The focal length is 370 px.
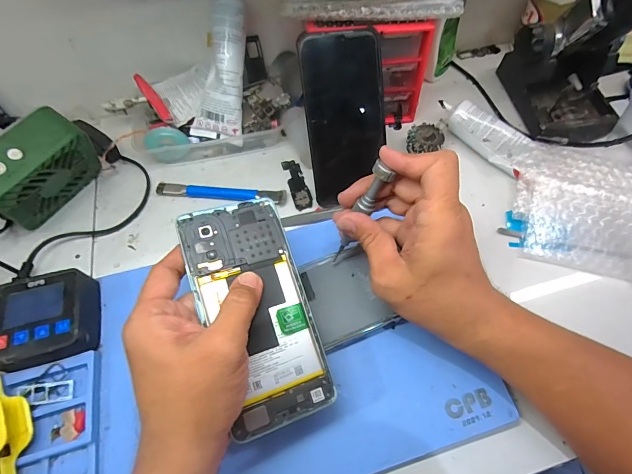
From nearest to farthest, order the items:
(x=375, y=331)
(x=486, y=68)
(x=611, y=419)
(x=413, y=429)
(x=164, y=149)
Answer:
(x=611, y=419) < (x=413, y=429) < (x=375, y=331) < (x=164, y=149) < (x=486, y=68)

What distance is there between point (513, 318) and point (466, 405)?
0.086m

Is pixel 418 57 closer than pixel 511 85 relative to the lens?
Yes

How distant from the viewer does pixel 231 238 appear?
0.950 feet

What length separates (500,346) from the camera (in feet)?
0.786

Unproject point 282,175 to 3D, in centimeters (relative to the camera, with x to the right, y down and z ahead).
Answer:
(-3.6, -7.0, 42.2)

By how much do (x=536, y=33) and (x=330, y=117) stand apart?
242 millimetres

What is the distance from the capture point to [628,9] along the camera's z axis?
32.7 cm

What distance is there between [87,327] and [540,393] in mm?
350

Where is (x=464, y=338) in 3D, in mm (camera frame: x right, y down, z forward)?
(102, 70, 246)

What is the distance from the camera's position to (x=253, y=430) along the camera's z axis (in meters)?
0.250

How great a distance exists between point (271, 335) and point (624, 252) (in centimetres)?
33.6

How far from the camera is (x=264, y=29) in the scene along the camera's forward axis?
1.431 ft

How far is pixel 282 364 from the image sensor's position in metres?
0.267

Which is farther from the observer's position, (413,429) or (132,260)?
(132,260)

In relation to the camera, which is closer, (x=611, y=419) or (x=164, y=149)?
(x=611, y=419)

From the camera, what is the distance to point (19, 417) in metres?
0.289

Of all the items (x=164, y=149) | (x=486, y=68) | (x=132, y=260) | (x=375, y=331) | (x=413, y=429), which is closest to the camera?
(x=413, y=429)

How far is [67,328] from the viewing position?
30.9 cm

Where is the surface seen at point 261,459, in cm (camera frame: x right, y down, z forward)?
(-4.0, 16.5, 27.9)

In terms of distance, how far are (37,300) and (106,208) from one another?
125mm

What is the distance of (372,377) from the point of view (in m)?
0.299

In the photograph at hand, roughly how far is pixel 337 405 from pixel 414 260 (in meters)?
0.137
